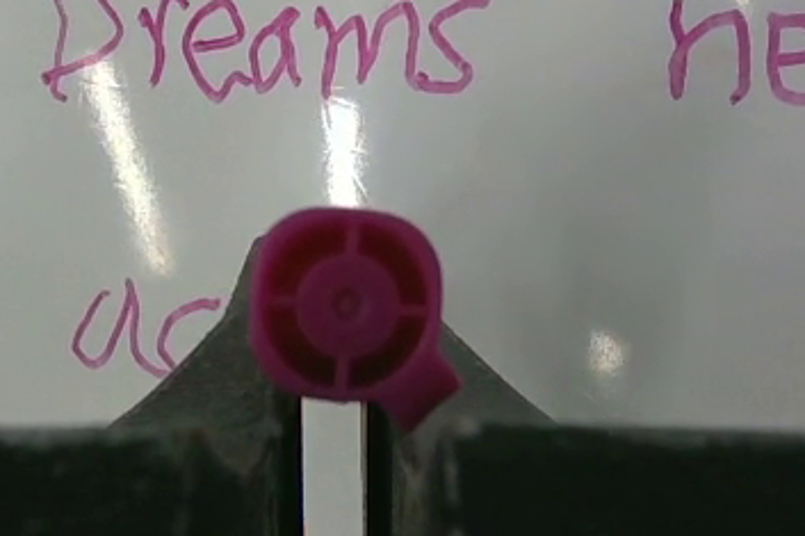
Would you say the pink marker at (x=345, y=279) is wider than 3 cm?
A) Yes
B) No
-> B
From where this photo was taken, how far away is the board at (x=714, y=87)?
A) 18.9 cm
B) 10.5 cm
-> A
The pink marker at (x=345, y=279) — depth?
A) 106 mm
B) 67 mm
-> B
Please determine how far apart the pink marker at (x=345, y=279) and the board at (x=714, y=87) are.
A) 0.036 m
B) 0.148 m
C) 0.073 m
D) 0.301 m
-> B
